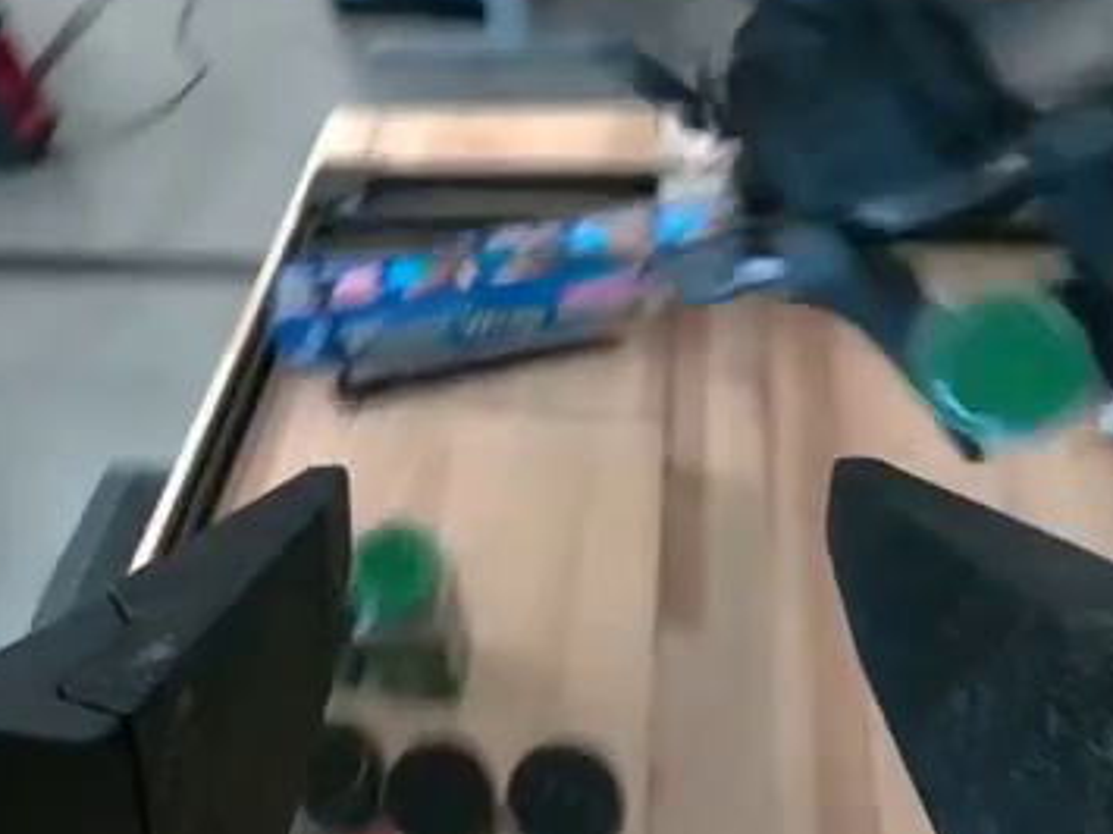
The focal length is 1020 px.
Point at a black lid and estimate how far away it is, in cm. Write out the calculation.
Position in the image: (562, 782)
Endpoints: (509, 805), (622, 805)
Size in pixels = 622 - 509 = 113 px
Real size ≈ 4.1 cm
Distance from the camera = focal length · real size / size in pixels = 1020 · 4.1 / 113 = 37.0 cm
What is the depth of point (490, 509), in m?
0.596
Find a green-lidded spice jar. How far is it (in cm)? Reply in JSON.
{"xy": [409, 628], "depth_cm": 45.3}
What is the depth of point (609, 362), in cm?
72.1
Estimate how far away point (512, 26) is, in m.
2.476
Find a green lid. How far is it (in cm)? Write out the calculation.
Position in the image: (1001, 358)
Endpoints: (983, 296), (1024, 437)
Size in pixels = √((1024 - 983)² + (437 - 296)²) = 147 px
Real size ≈ 4.2 cm
Distance from the camera = focal length · real size / size in pixels = 1020 · 4.2 / 147 = 29.1 cm
